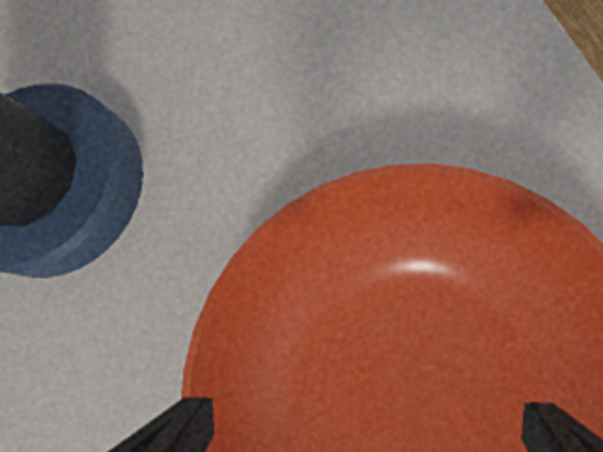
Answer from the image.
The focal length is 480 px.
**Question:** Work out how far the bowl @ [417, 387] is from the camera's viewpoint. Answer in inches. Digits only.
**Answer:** 7.1

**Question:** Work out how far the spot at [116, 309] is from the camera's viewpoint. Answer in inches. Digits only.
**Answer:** 8.8

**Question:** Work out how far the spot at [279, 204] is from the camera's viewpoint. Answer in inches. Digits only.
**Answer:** 8.6

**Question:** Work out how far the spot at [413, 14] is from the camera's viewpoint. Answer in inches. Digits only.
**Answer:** 8.9

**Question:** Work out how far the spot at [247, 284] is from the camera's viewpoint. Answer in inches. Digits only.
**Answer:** 7.0

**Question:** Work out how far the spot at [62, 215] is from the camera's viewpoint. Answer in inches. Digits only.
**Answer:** 8.6

